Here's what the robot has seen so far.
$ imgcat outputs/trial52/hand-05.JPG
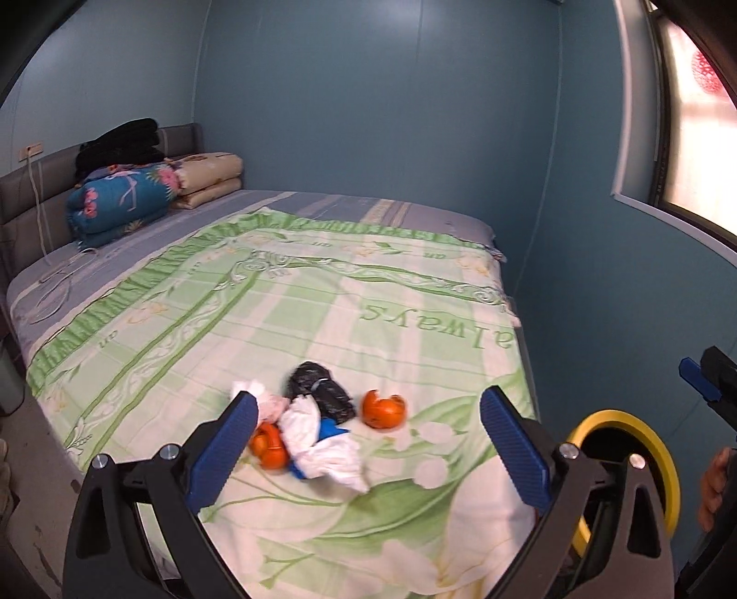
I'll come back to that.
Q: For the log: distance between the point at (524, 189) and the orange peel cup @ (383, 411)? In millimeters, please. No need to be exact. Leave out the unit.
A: 1611
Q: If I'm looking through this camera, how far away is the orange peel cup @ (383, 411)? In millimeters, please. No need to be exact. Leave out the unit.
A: 362
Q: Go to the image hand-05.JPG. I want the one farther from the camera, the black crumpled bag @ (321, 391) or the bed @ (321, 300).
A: bed
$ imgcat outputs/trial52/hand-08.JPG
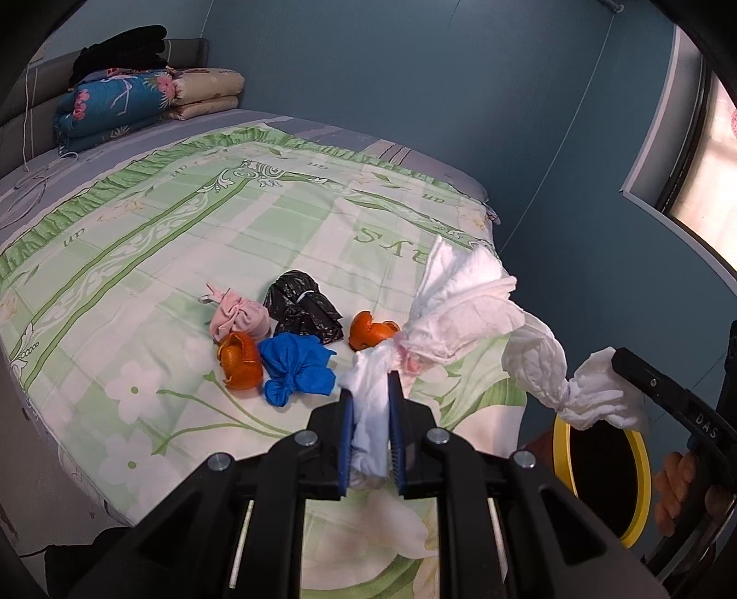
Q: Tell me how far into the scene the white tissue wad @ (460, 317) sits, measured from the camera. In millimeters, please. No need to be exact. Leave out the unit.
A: 124
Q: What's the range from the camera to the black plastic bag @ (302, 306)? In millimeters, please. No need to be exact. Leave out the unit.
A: 331
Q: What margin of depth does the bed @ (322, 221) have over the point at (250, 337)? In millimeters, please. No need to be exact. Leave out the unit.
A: 244
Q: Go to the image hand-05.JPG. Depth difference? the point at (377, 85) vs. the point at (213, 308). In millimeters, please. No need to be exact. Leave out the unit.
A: 719
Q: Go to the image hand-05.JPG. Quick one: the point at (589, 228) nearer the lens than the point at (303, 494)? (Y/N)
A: N.
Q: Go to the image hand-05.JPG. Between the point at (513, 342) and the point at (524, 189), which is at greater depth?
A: point at (524, 189)
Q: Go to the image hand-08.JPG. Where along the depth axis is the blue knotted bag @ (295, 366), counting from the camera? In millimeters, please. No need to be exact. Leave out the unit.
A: 269
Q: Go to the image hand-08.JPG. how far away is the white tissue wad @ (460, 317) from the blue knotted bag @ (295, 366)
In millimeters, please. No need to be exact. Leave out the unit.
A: 191
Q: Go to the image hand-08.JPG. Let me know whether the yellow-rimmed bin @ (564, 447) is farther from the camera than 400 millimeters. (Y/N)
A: N.
